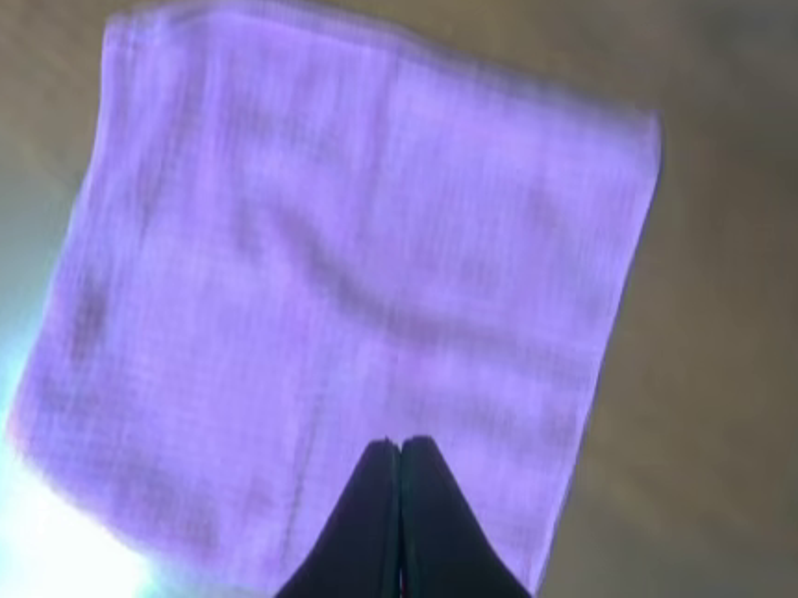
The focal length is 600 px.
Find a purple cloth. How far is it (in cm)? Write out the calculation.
Pixel: (350, 243)
Endpoints: (67, 236), (594, 386)
Size in pixels = sqrt((594 - 67)**2 + (386 - 236)**2) = 548 px
Real size ~ 29.0 cm
Distance from the camera = focal length * real size / size in pixels = 600 * 29.0 / 548 = 31.8 cm
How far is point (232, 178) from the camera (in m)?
0.313
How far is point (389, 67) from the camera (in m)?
0.310
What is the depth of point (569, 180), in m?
0.312
